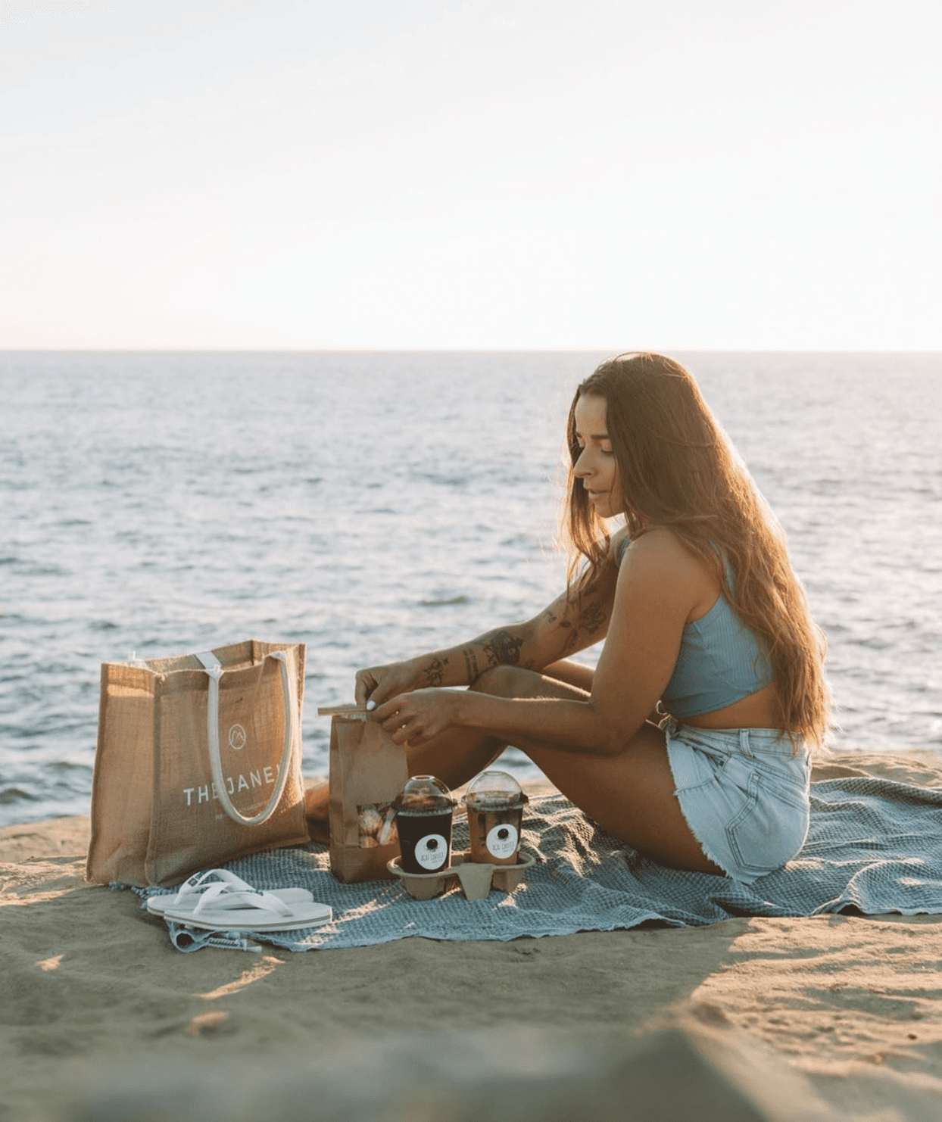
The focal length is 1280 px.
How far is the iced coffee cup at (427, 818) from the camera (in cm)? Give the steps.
Edges: (423, 775), (423, 874)
Real size: about 26.0 cm
Size in the image = 874 - 775 = 99 px
Distance = focal length * real size / size in the image = 1280 * 26.0 / 99 = 336.2 cm
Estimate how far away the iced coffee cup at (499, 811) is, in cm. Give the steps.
Edges: (495, 770), (495, 864)
Real size: about 24.9 cm
Size in the image = 864 - 770 = 94 px
Distance = focal length * real size / size in the image = 1280 * 24.9 / 94 = 339.1 cm
